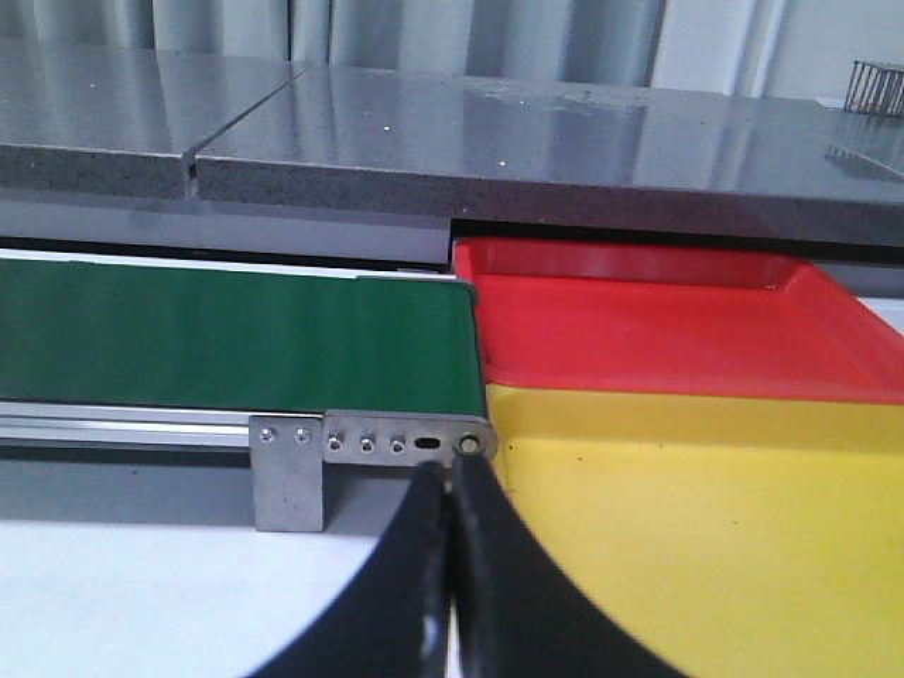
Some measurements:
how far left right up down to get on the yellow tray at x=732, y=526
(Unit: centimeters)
14.4 right and 15.7 down
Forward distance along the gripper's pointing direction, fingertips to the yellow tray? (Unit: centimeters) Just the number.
20.9
